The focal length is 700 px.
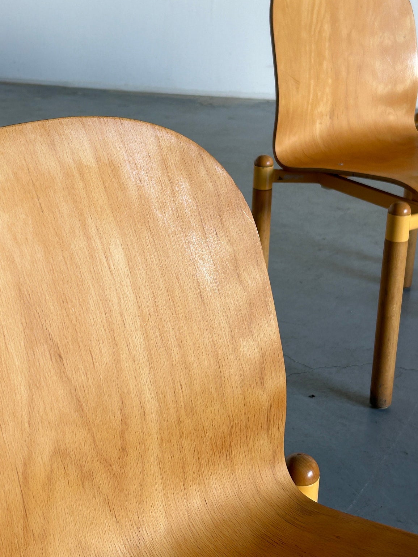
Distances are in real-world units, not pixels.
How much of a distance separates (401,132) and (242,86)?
296cm

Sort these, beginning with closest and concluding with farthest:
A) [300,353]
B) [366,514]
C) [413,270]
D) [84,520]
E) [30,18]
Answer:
[84,520] → [366,514] → [300,353] → [413,270] → [30,18]

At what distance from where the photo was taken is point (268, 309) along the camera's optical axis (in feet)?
1.89

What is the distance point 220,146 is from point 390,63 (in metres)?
1.70

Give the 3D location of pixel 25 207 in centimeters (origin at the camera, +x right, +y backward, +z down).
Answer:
(-12, -45, -5)

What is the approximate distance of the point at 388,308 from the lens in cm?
128

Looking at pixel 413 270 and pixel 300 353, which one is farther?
pixel 413 270

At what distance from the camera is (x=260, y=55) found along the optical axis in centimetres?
445

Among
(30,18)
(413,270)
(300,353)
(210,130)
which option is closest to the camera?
(300,353)

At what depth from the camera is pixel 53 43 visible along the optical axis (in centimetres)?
480

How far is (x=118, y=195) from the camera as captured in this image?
0.50m

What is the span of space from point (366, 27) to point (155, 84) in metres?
3.22

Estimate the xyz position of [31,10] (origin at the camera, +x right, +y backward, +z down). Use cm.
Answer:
(-123, -479, -186)

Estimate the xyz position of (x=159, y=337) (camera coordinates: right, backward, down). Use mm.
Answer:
(-37, -524, 44)

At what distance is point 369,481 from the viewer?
1.17 meters

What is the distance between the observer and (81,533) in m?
0.48

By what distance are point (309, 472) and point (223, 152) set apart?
8.87 feet

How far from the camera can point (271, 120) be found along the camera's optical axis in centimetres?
387

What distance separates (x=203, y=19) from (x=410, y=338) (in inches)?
134

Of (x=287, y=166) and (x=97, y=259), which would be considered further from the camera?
(x=287, y=166)

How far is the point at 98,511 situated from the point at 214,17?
14.3 ft

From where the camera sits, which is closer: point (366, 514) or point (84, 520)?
point (84, 520)

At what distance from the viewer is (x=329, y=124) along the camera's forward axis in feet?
5.22
